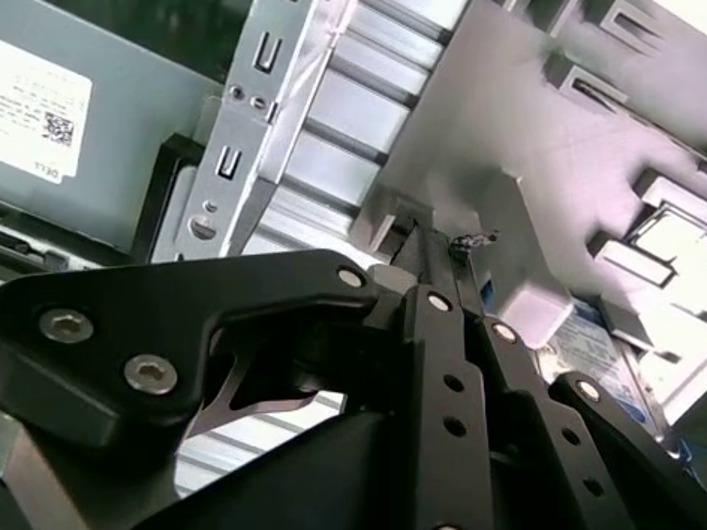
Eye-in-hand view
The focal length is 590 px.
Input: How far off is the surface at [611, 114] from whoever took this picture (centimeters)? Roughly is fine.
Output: 34 centimeters
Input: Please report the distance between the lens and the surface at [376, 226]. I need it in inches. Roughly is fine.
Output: 14 inches
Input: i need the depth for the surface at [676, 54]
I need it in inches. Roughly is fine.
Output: 13 inches
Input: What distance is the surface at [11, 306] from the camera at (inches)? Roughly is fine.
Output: 3 inches
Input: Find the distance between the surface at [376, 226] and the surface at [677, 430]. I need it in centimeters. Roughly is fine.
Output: 145 centimeters
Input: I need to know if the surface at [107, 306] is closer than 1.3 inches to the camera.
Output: No
